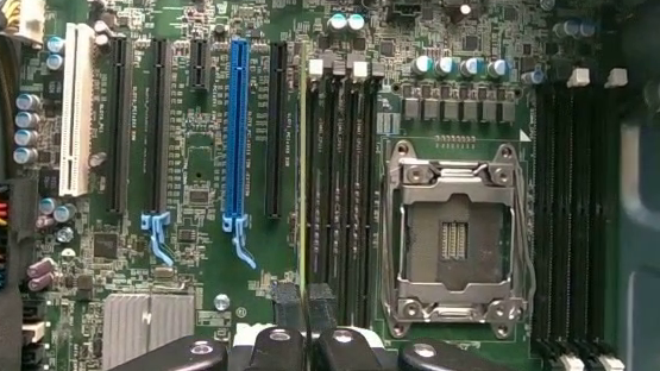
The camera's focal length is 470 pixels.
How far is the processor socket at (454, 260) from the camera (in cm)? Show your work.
Physical size ~ 8.5 cm
Endpoints: (454, 161), (454, 322)
Size in pixels = 322 - 161 = 161 px
Depth = focal length * physical size / size in pixels = 470 * 8.5 / 161 = 24.8 cm
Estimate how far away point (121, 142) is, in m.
0.238
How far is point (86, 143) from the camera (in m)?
0.241
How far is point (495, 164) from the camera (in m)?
0.249
